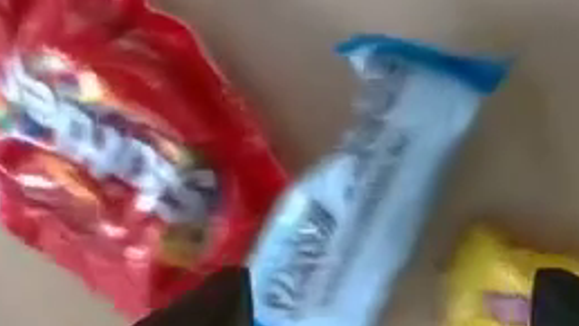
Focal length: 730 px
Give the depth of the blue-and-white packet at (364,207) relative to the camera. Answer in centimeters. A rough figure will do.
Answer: 14 centimeters
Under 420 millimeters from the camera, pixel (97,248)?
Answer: Yes
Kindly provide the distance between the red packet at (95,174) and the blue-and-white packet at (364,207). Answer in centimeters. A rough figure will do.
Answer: 6 centimeters
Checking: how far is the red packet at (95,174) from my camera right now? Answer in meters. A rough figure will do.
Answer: 0.16 meters
